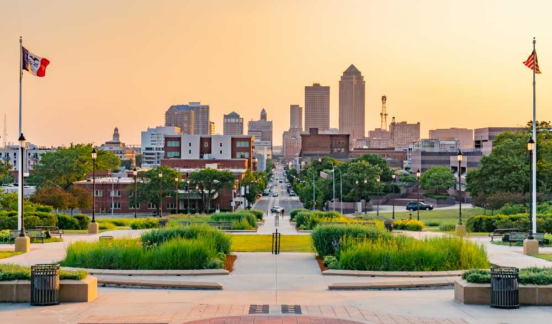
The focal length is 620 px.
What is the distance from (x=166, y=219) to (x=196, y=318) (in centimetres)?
2839

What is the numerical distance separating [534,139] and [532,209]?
363 cm

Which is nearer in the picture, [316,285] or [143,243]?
[316,285]

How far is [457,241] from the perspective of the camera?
23.0m

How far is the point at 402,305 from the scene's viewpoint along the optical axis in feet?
55.6

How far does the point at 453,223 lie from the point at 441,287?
34.1 m

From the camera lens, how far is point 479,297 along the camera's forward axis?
55.4 feet

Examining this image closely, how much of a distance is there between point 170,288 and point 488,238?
2390cm

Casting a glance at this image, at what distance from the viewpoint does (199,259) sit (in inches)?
886

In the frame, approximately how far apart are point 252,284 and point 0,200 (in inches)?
1645

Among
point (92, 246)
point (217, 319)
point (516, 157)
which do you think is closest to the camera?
point (217, 319)

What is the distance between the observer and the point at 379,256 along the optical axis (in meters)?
22.3

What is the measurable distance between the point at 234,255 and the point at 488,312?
43.2ft

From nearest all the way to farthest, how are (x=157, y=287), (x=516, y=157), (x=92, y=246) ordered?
(x=157, y=287)
(x=92, y=246)
(x=516, y=157)

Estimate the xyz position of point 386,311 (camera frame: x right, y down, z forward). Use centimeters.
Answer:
(292, 392, 1633)

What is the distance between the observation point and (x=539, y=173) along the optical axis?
69375 millimetres

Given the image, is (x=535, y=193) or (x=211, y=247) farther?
(x=535, y=193)

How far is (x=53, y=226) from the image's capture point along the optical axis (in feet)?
130

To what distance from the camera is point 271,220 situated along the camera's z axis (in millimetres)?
68562

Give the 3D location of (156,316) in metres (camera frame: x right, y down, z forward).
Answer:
(-3.00, 3.87, 15.55)

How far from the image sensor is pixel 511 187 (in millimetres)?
69438

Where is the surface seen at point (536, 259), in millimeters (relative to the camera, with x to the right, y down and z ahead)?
(11007, 4120, 26203)

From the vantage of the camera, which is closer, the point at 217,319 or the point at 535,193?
the point at 217,319
